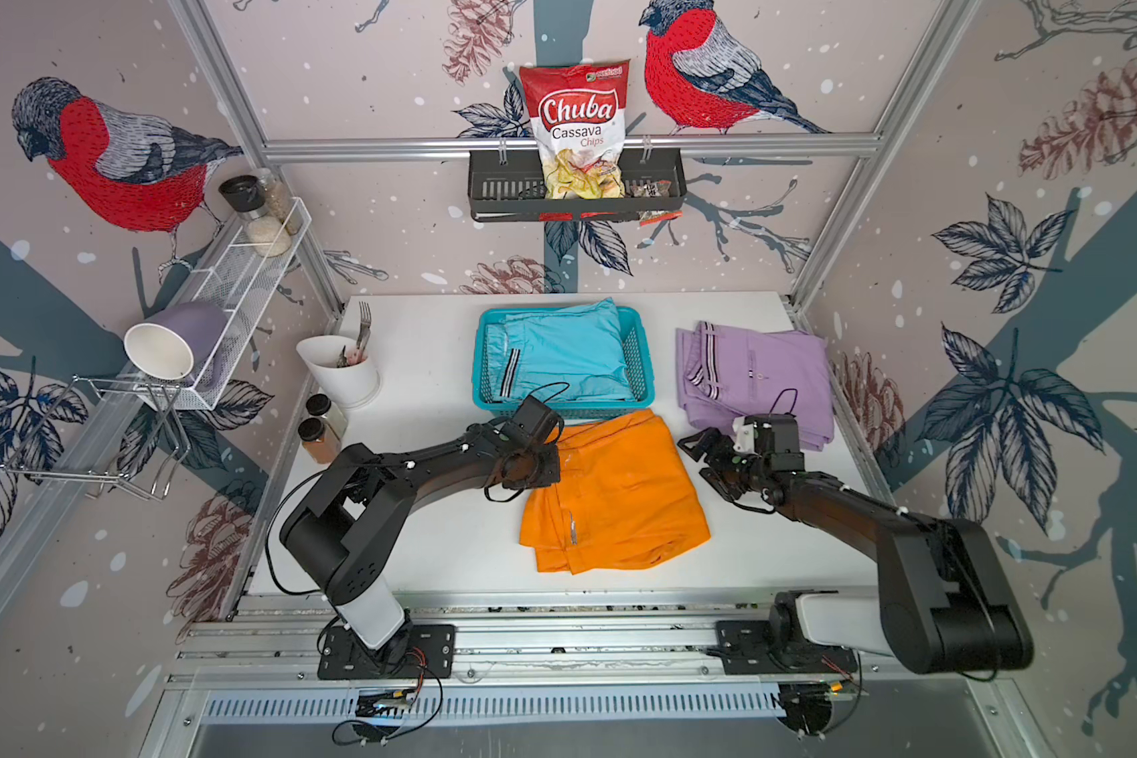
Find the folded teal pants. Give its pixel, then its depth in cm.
(574, 352), 103.1 cm
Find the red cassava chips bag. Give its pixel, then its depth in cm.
(576, 110), 81.5 cm
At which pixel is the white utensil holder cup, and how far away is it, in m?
(356, 385), 0.990 m
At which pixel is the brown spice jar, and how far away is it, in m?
(321, 442), 0.915 m
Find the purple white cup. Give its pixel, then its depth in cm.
(172, 343), 61.9 cm
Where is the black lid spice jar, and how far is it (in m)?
(245, 193), 0.795 m
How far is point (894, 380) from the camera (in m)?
0.956
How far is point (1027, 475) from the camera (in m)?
0.693
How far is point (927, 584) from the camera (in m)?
0.436
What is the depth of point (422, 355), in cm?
114.4
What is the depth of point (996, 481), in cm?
74.2
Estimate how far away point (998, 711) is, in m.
0.697
